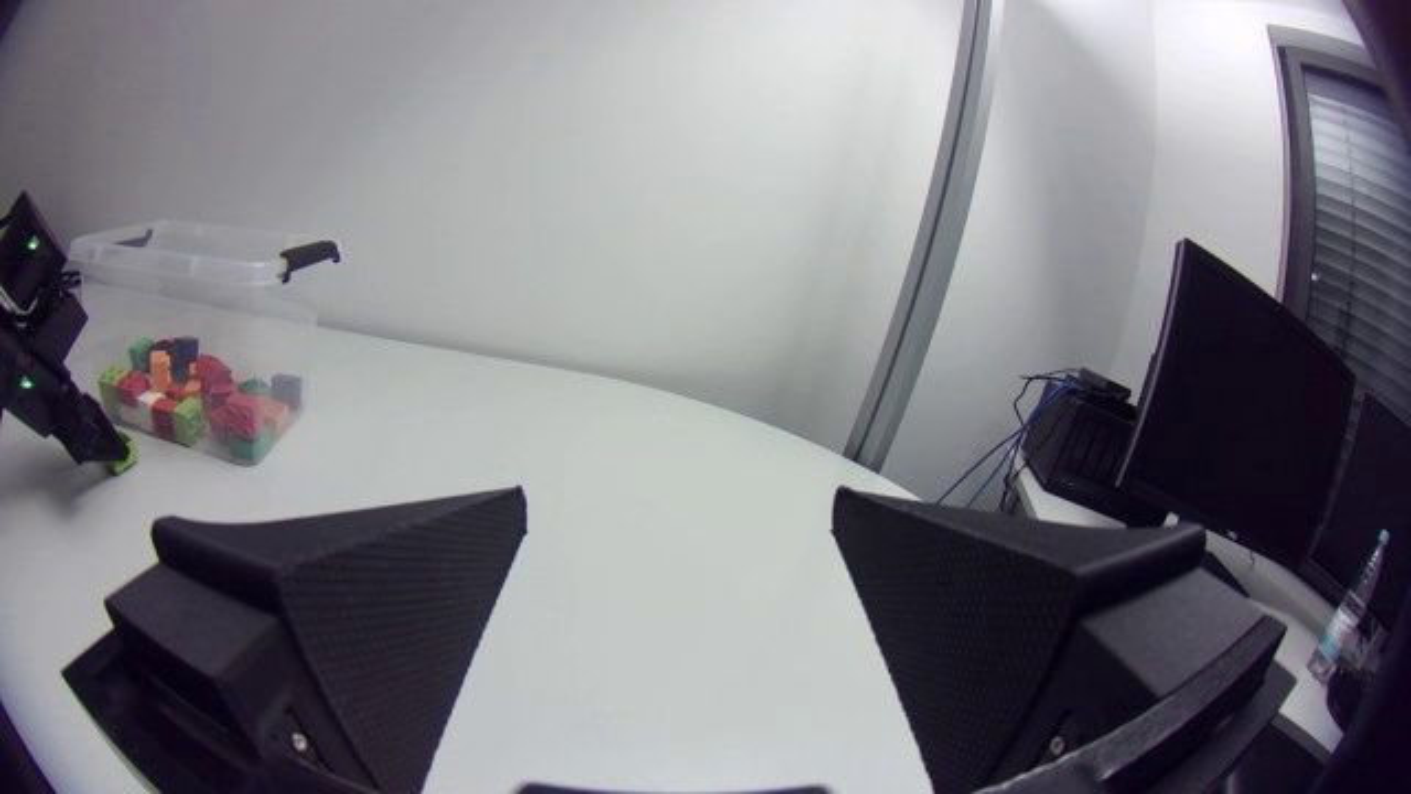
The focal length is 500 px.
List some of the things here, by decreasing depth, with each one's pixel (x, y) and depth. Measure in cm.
colorful toy block: [287, 389]; 36.0 cm
colorful toy block: [274, 415]; 33.9 cm

